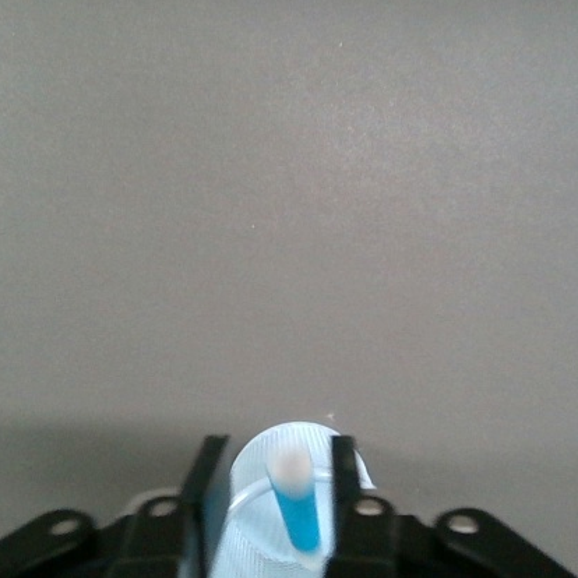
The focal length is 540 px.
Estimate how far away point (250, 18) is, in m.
0.307
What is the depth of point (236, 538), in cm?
26.1
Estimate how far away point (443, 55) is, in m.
0.314
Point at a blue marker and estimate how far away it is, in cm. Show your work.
Position in the image: (291, 471)
Opposite edges: (286, 449), (307, 553)
Span in pixels = √((307 - 286)² + (553 - 449)²) = 106 px
True span ≈ 5.1 cm
Distance from the camera = focal length × true span / span in pixels = 540 × 5.1 / 106 = 26.0 cm
